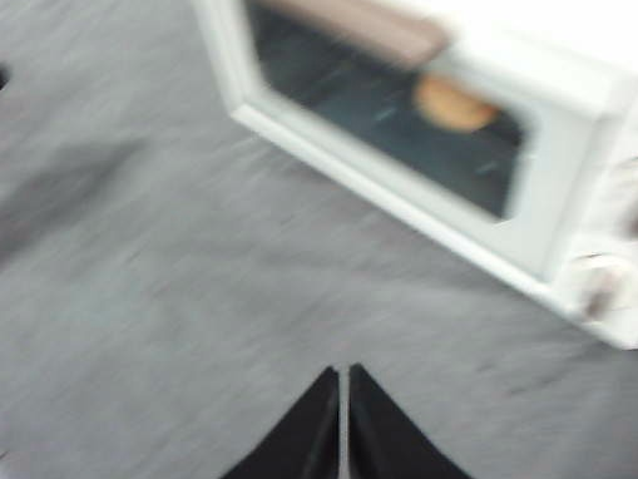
### Length of the straight line joining the surface at <336, 440> and the oven located at <456, 114>?
Somewhere around 25.2 centimetres.

### How far does the camera sit from the surface at <47, 305>?
Around 43.4 centimetres.

### Give me the range from the camera to the oven located at <456, 114>.
It's roughly 32.2 centimetres from the lens.

### Tell me how far into the scene the surface at <204, 248> sits, measured from the camera.
44.7 centimetres.

### Can you tell me whether the surface at <606, 391> or the surface at <33, 331> is closer to the camera?
I'd say the surface at <606, 391>.

